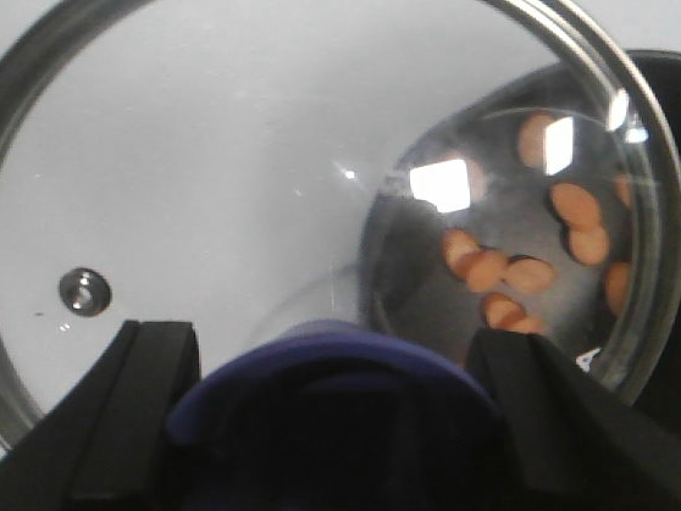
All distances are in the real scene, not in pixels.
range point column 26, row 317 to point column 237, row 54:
0.161 m
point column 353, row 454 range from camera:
0.093 m
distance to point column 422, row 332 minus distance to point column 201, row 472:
0.199 m
